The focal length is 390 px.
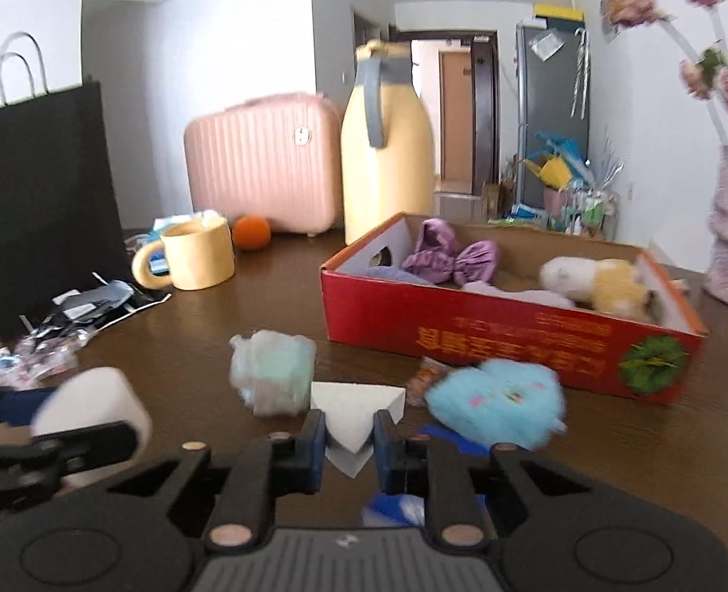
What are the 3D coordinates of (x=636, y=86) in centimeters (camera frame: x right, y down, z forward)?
(125.8, -99.2, 130.5)

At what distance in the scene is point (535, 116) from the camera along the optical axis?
252.3 centimetres

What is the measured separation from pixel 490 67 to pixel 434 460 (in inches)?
187.38

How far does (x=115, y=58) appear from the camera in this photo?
2879 mm

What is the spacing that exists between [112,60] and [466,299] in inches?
175.80

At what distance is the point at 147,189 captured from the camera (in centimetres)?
343.7

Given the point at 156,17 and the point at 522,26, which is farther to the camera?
the point at 156,17

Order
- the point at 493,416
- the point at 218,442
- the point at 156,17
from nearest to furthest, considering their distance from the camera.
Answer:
the point at 493,416, the point at 218,442, the point at 156,17

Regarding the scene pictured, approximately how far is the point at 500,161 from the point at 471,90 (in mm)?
972

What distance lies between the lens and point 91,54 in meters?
2.938

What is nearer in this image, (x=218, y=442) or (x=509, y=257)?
(x=218, y=442)

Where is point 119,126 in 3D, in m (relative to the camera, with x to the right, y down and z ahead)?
(-2.475, -1.803, 3.222)

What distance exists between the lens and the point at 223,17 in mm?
2446

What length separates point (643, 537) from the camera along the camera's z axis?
4.5 cm

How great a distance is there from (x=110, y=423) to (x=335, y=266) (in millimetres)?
241

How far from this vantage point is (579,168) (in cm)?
198.2

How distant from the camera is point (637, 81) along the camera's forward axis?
4.179ft
